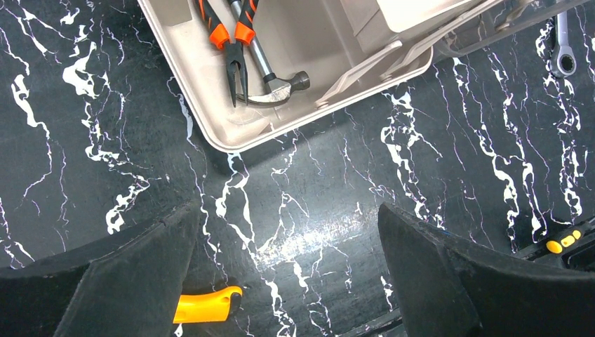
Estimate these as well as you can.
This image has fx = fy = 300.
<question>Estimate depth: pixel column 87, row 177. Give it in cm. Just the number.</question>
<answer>30.1</answer>
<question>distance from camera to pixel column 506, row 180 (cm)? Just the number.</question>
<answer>41.3</answer>
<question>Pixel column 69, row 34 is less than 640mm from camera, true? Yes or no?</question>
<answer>yes</answer>
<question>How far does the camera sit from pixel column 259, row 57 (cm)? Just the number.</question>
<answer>32.8</answer>
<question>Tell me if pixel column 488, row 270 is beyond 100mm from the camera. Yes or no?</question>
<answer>no</answer>
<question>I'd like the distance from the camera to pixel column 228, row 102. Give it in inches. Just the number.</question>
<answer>13.1</answer>
